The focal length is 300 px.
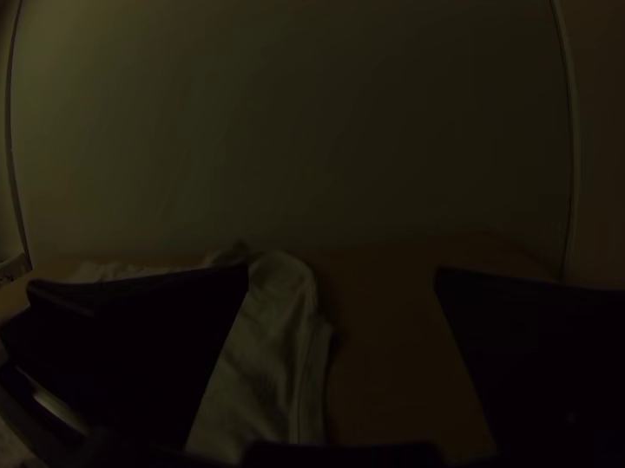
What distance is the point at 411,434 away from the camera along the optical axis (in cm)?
18.9

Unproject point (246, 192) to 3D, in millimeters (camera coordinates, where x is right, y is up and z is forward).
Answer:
(-136, 82, 595)

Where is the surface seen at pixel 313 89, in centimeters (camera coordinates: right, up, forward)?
(-0.2, 26.9, 51.2)

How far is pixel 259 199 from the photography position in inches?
23.47

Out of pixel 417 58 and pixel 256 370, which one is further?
pixel 417 58

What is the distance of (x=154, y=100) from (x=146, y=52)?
5.02 inches

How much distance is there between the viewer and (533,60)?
1.382 feet

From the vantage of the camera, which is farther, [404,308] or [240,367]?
[404,308]

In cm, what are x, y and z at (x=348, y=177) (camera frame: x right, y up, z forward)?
(6.8, 10.8, 56.0)

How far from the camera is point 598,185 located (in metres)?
0.436

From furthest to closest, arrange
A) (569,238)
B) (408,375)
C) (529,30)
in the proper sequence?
(569,238) > (529,30) > (408,375)

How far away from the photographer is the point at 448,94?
18.97 inches

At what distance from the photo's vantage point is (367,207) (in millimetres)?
575

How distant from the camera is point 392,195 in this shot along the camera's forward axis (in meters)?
0.562

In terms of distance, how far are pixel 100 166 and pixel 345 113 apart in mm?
633

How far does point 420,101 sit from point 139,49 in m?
0.649

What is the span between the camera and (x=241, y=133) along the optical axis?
0.556 metres

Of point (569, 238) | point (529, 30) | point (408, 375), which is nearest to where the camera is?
point (408, 375)

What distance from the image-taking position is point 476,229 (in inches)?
22.18

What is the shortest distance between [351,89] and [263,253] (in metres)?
0.364

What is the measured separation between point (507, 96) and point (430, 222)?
314mm

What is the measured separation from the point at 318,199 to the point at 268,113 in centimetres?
19.5

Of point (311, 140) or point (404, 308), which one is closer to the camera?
point (404, 308)
